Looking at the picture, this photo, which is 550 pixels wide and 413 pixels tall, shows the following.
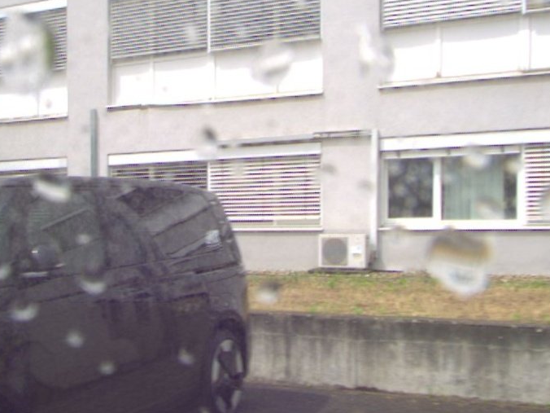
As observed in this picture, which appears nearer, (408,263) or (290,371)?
(290,371)

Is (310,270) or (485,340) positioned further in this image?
(310,270)

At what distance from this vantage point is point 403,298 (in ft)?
31.9

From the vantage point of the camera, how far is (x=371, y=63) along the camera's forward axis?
1339 centimetres

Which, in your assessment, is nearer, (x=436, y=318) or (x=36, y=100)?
(x=436, y=318)

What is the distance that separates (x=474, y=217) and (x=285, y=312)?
5.83 metres

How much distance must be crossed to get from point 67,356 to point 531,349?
173 inches

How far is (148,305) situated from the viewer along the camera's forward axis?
5.20 metres

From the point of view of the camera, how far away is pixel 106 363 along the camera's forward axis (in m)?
4.72

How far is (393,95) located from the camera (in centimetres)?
1324

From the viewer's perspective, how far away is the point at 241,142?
556 inches

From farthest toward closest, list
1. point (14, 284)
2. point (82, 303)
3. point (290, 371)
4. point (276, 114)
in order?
point (276, 114)
point (290, 371)
point (82, 303)
point (14, 284)

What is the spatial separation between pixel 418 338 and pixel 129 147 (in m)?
8.85

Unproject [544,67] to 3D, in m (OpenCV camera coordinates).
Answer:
(3.95, -1.98, 12.62)

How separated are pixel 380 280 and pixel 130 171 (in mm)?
7433

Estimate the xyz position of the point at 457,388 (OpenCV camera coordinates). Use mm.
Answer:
(1603, 1570, 7350)

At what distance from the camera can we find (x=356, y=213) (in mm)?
13418

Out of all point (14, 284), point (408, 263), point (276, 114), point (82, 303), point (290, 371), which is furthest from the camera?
point (276, 114)

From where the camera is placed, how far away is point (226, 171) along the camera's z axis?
1439 centimetres

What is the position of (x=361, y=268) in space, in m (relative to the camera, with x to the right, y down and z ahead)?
(1.33, 0.95, 12.98)

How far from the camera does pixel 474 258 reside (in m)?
12.7

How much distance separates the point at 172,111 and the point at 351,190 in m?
3.66

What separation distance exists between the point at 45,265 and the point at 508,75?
10.0 m
